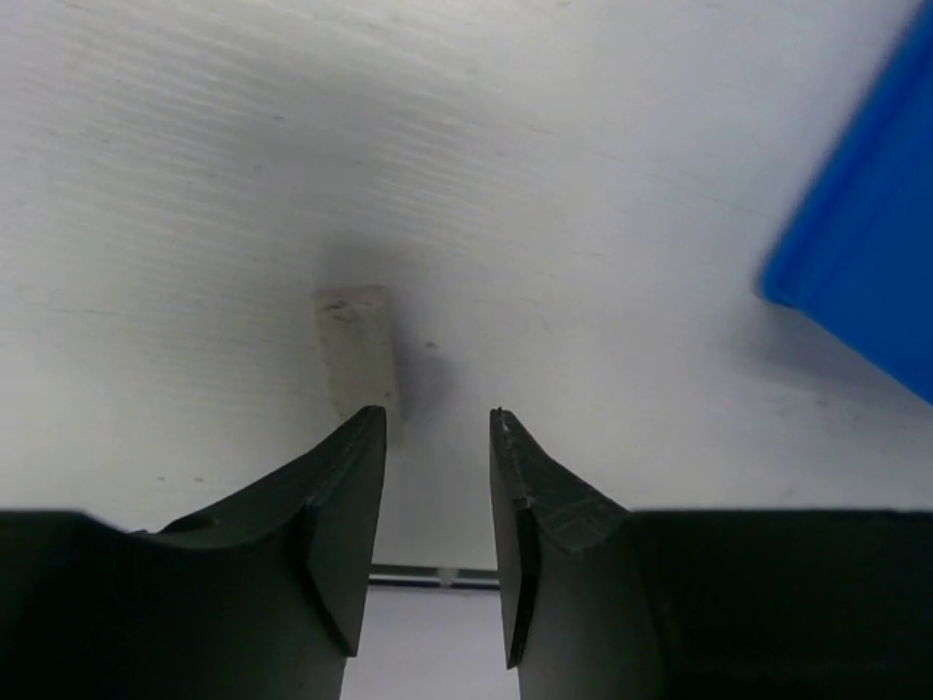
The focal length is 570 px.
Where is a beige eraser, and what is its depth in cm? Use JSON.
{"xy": [354, 314], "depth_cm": 15.3}
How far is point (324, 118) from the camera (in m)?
0.14
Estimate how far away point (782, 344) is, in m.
0.20
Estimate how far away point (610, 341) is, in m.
0.19
